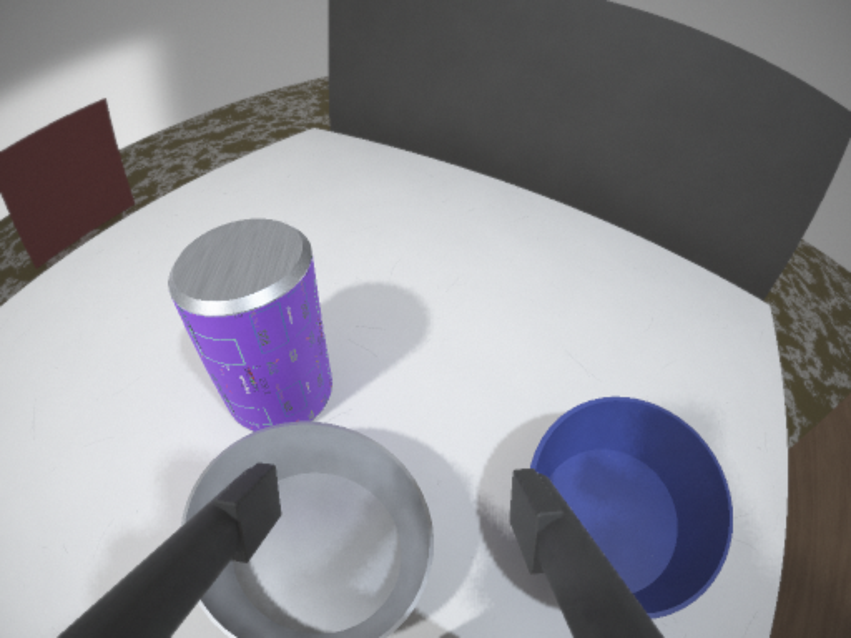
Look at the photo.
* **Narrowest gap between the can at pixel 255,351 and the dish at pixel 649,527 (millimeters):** 124 mm
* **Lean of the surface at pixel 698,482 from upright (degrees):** 22 deg
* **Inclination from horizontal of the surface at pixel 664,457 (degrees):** 67 deg
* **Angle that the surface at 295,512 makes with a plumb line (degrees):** 90 deg
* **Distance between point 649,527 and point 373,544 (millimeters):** 159 mm
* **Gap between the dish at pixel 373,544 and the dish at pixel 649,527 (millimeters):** 44 mm
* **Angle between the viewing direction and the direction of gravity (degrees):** 45 deg
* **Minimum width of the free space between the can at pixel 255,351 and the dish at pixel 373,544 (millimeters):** 17 mm
